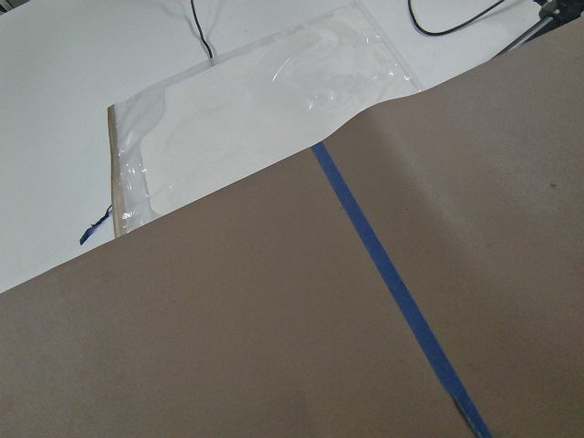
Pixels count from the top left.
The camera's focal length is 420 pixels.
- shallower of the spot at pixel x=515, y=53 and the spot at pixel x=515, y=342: spot at pixel x=515, y=342
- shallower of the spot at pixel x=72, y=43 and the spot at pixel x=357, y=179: spot at pixel x=357, y=179
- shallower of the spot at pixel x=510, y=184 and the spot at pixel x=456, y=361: spot at pixel x=456, y=361
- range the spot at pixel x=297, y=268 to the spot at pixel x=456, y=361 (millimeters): 114
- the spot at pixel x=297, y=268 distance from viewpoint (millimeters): 294
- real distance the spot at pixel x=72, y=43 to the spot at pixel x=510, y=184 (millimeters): 699
